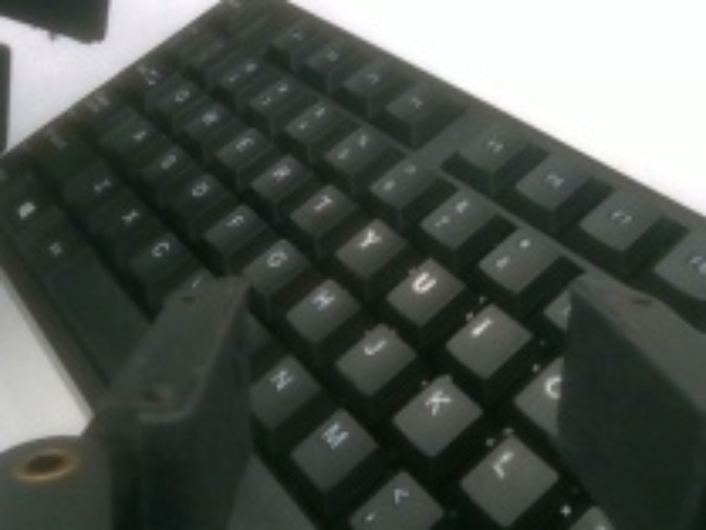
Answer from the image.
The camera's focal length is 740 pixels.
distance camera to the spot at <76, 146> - 231 millimetres
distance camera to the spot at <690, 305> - 147 millimetres
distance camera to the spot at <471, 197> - 175 millimetres
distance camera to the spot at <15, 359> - 208 millimetres
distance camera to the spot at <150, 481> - 66 millimetres
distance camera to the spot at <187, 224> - 196 millimetres
